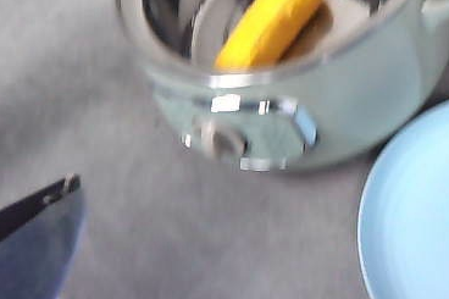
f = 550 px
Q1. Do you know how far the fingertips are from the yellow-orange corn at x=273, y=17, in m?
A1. 0.290m

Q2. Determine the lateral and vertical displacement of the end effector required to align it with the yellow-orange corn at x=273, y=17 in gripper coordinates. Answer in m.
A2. left 0.003m, then down 0.031m

